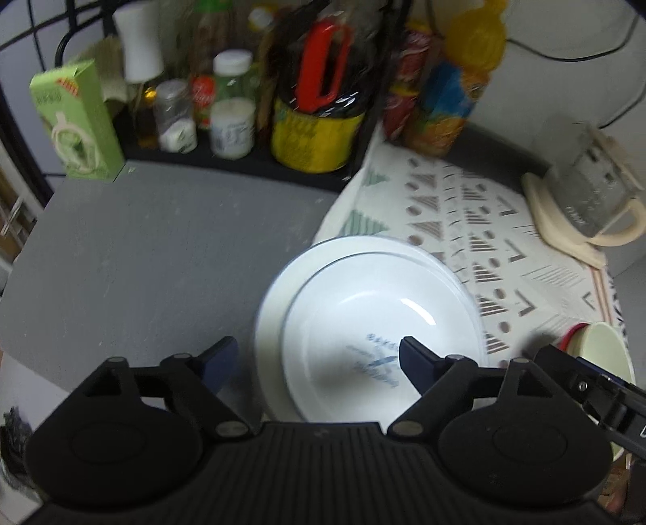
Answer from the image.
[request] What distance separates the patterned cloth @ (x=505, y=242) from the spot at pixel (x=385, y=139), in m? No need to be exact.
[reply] 0.23m
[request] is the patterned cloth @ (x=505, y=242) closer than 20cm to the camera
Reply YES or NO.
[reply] NO
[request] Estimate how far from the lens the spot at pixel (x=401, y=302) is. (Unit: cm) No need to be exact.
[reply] 27cm
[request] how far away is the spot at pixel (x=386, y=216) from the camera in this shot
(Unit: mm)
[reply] 346mm
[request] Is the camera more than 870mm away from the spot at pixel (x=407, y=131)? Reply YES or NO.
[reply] NO
